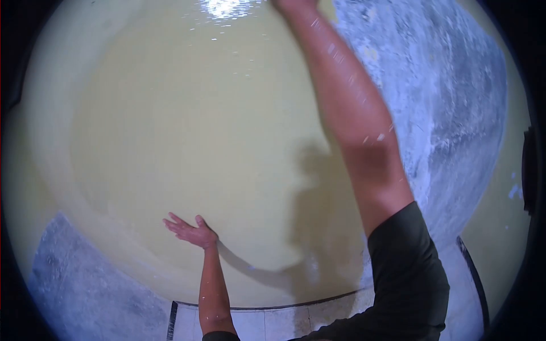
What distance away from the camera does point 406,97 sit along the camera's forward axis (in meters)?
0.262

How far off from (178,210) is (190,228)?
71 millimetres

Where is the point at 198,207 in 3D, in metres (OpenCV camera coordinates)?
(-0.185, 0.094, 0.425)

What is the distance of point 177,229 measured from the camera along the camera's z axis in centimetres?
46.7

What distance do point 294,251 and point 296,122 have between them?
0.452m

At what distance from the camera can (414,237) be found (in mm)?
130

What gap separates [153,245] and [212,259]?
352 mm

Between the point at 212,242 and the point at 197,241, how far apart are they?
0.190 ft

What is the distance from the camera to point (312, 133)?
31.5 centimetres

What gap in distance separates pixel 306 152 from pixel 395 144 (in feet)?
0.638

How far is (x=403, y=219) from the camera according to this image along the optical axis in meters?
0.140

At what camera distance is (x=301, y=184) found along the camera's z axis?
393mm

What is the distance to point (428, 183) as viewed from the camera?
1.299ft

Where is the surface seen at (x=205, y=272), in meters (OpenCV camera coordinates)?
(-0.176, 0.278, 0.398)

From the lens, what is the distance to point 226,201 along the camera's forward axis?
1.361ft

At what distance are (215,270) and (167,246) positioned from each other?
0.967 feet

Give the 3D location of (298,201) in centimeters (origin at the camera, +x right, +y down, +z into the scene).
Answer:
(7.1, 7.6, 42.6)

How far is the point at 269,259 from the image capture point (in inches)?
23.34
